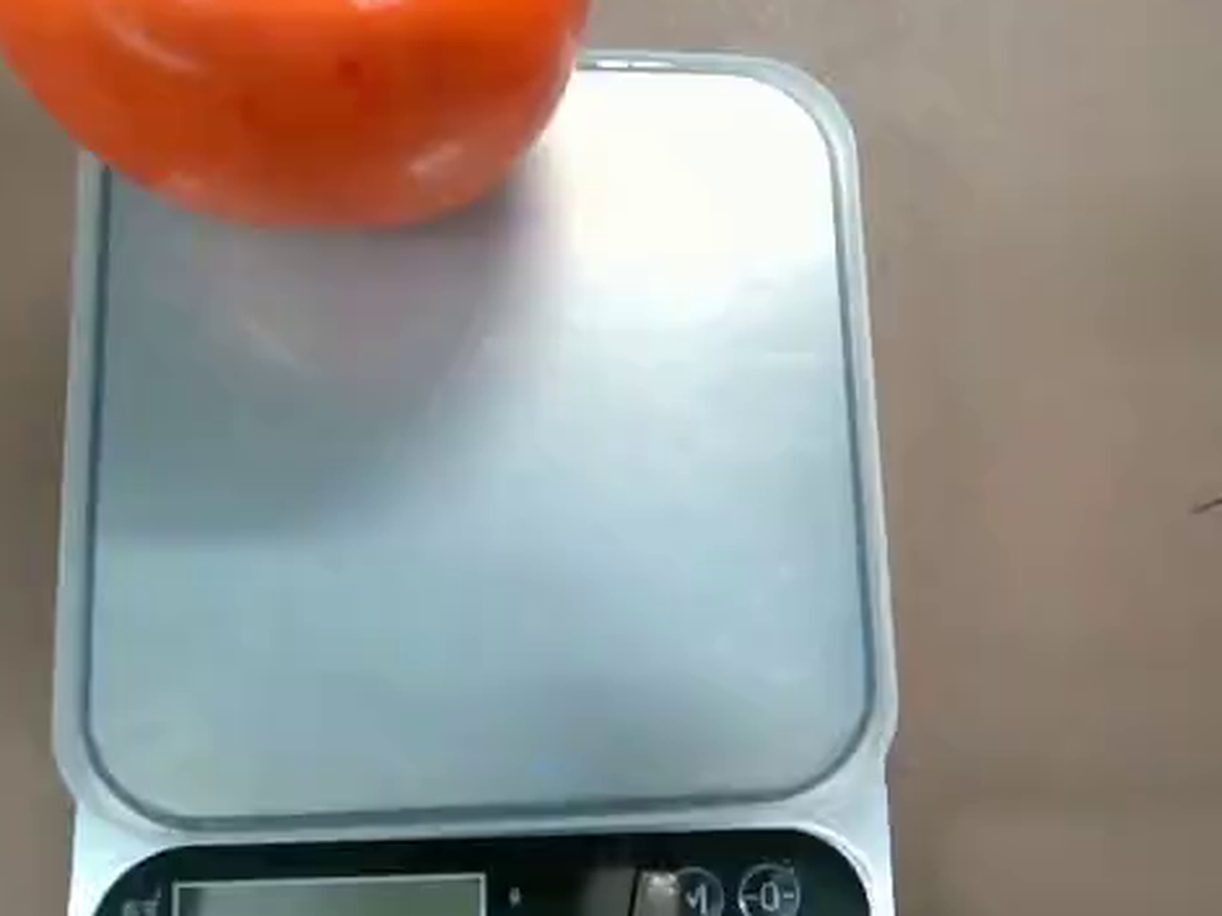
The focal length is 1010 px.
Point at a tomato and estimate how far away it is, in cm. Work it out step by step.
Pixel: (273, 79)
Endpoints: (32, 96), (561, 96)
Apparent span = 561 − 32 = 529 px
Real span ≈ 7.2 cm
Depth = focal length × real span / apparent span = 1010 × 7.2 / 529 = 13.7 cm
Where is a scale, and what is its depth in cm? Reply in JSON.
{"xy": [473, 481], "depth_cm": 17.7}
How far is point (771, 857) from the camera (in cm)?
18.8
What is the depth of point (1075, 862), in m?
0.216
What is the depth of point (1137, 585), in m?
0.227
